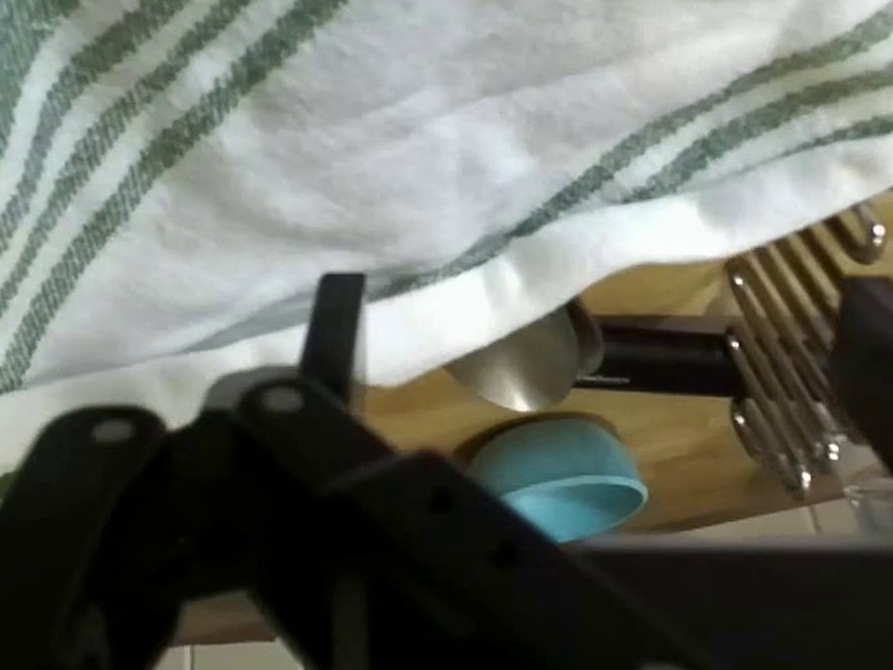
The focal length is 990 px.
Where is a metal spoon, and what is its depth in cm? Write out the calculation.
Position in the image: (522, 368)
Edge pixels: (479, 396), (600, 333)
Span in pixels = √((600 - 479)² + (396 - 333)²) = 136 px
Physical span ≈ 3.8 cm
Distance = focal length · physical span / span in pixels = 990 · 3.8 / 136 = 27.7 cm
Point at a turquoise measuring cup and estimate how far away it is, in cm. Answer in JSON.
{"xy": [554, 474], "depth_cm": 35.5}
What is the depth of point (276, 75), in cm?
18.3
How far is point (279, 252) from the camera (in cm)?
21.7
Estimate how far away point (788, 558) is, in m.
0.094
